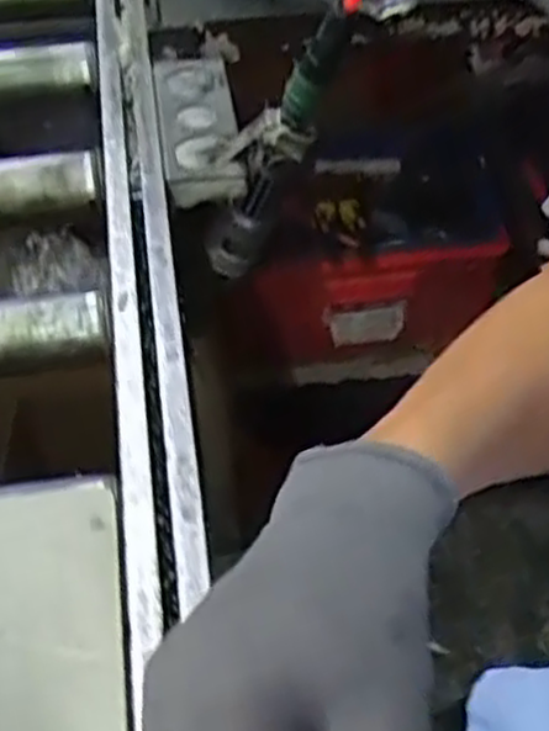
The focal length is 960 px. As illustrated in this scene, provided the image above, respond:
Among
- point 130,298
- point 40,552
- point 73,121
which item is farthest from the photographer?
point 73,121

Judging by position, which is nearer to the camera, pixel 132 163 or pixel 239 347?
pixel 132 163

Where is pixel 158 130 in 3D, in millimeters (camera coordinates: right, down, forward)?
(-82, -166, 703)

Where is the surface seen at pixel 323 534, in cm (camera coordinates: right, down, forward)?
(1.5, 5.2, 29.5)

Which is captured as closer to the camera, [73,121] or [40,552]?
[40,552]

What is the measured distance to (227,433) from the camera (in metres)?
1.070

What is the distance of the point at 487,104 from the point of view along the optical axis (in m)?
1.170

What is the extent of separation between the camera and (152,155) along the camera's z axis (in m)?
0.679

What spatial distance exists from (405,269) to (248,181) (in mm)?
343

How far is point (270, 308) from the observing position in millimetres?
981

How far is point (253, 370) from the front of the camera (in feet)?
3.380

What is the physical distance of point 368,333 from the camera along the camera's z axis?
3.465 feet

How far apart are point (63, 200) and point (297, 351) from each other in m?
0.399

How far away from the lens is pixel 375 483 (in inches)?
12.01

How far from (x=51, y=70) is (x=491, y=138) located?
0.601m

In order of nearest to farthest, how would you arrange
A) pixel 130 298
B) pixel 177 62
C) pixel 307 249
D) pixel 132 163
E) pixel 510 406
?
pixel 510 406
pixel 130 298
pixel 132 163
pixel 177 62
pixel 307 249

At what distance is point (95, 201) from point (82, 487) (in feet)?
0.920

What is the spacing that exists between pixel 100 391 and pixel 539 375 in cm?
85.3

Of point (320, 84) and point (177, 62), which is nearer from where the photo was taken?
point (320, 84)

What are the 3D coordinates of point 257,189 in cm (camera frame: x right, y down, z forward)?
(-1.2, -12.3, 68.9)

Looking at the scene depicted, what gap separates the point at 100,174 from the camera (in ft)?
2.294

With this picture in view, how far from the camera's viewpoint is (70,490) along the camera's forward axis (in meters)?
0.502

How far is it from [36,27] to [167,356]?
0.503 meters
